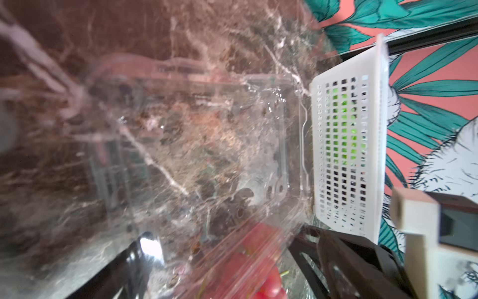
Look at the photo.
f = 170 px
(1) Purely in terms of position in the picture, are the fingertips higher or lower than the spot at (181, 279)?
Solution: Higher.
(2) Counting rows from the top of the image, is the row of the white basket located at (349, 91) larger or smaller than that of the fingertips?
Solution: Smaller.
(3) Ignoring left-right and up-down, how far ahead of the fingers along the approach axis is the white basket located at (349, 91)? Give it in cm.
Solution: ~20.7 cm.
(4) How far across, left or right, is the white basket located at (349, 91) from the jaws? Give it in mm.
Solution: Right: 180 mm.
